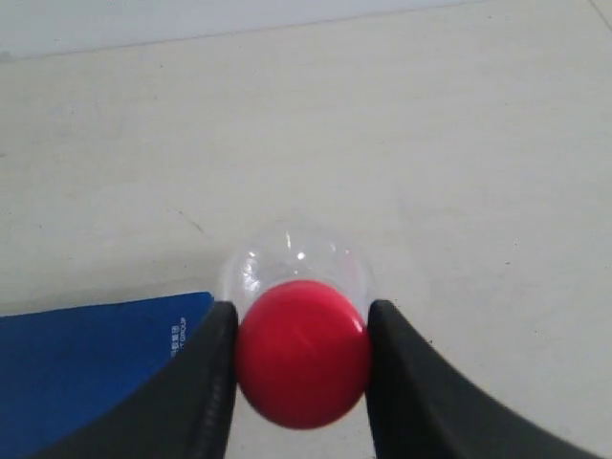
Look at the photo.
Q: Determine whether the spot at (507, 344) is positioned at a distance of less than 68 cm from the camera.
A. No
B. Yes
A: B
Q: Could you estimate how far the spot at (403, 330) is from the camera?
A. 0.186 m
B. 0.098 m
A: B
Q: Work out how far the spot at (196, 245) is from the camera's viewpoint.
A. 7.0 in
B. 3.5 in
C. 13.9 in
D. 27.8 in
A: C
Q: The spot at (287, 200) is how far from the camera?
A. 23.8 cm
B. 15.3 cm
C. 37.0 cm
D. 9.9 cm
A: C
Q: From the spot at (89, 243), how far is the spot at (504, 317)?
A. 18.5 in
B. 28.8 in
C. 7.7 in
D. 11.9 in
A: D
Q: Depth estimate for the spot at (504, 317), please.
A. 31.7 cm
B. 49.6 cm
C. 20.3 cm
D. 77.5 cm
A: A
